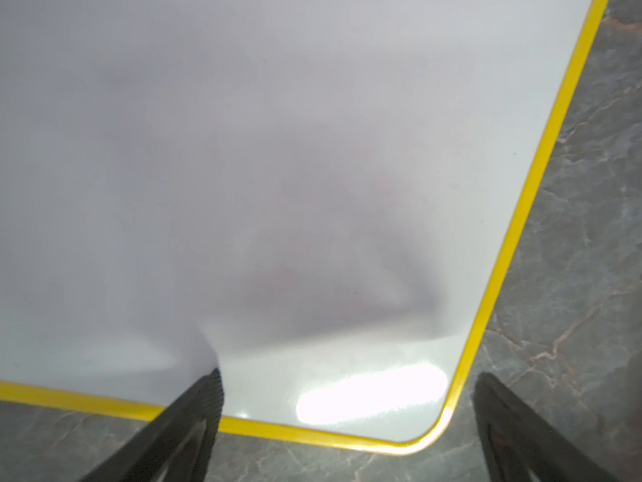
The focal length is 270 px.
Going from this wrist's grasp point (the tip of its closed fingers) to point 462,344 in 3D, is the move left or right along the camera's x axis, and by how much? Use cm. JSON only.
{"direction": "right", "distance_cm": 5.4}

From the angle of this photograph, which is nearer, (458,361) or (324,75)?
(324,75)

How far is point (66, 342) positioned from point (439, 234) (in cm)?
13.6

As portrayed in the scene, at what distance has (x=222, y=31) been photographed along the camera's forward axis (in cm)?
8.4

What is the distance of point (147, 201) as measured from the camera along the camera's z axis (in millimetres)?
91

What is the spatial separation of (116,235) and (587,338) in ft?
0.656

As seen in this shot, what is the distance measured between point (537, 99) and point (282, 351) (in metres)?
0.132

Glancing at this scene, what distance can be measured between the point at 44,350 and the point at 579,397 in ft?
0.738

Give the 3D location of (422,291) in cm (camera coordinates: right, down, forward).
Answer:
(4.1, 1.9, 10.6)

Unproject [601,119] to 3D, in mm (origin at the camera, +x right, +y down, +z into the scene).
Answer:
(115, -47, 102)

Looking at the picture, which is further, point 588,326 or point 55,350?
point 588,326

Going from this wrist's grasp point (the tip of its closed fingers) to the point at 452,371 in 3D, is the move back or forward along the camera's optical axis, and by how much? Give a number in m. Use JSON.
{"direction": "forward", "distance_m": 0.019}

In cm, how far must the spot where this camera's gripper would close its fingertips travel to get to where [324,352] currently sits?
1.5

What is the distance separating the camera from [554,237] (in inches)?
4.29

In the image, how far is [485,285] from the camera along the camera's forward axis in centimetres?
10.9

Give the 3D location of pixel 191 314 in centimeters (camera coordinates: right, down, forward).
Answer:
(-4.5, 2.4, 9.9)

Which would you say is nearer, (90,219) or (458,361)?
(90,219)

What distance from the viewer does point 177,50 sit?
84 millimetres

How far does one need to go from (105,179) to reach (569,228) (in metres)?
0.176

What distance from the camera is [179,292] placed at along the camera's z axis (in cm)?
9.7

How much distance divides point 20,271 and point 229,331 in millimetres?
66

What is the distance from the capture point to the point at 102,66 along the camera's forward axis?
0.084 m

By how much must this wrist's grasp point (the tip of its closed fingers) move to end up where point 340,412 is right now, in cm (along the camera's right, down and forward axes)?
(0.2, 1.7, 1.7)

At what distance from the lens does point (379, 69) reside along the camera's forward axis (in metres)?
0.090

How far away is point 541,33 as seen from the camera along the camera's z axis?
0.302 ft
